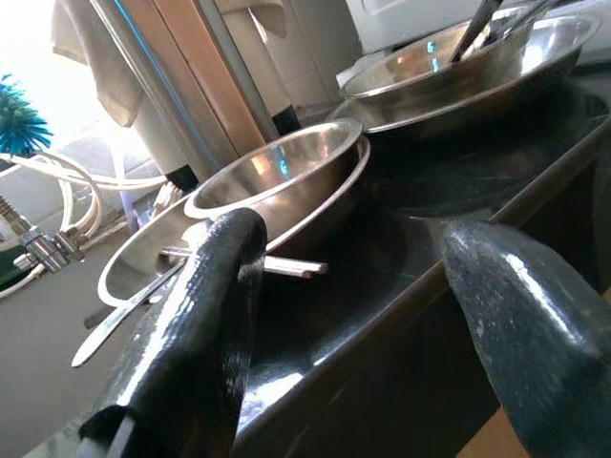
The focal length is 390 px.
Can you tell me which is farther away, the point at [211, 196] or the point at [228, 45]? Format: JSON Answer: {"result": "point at [228, 45]"}
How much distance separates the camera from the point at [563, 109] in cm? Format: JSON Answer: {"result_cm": 23.4}
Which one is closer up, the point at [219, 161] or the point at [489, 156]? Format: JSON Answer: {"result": "point at [489, 156]"}
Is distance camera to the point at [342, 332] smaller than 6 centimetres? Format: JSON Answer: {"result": false}
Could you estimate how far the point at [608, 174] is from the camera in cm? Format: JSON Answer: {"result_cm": 20.9}
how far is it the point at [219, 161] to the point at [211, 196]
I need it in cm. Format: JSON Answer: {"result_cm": 16.4}
